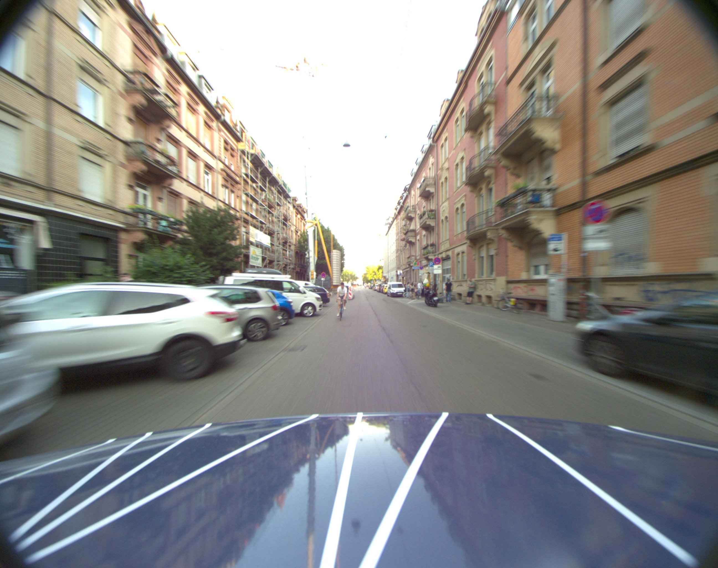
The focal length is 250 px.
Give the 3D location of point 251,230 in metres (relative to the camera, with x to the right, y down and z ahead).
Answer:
(-11.24, -5.80, 25.99)

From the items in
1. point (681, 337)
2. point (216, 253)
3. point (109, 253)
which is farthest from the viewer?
point (216, 253)

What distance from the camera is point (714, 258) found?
5.46m

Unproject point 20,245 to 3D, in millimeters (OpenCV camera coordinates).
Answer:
(-12433, -1506, 9222)

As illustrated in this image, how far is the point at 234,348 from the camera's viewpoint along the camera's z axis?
4614 millimetres

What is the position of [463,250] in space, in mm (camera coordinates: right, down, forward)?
(7700, -2720, 18832)

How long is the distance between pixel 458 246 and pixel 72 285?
2104 centimetres

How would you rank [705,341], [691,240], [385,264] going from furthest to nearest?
[385,264] > [691,240] > [705,341]

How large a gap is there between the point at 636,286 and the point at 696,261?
4.49ft

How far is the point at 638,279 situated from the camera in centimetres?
718

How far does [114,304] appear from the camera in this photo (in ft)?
12.4

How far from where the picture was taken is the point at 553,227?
966 cm

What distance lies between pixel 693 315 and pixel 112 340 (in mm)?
7529

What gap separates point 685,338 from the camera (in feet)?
9.81

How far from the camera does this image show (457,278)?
20.3 meters

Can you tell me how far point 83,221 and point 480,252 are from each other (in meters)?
20.5

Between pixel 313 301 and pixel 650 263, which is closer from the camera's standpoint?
pixel 650 263

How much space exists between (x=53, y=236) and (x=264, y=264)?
829 inches

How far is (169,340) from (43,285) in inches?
428

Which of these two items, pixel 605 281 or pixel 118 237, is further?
pixel 118 237

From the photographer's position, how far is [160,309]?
4043 mm

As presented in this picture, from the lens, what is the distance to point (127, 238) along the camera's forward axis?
13146 millimetres

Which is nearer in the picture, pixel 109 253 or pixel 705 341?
pixel 705 341
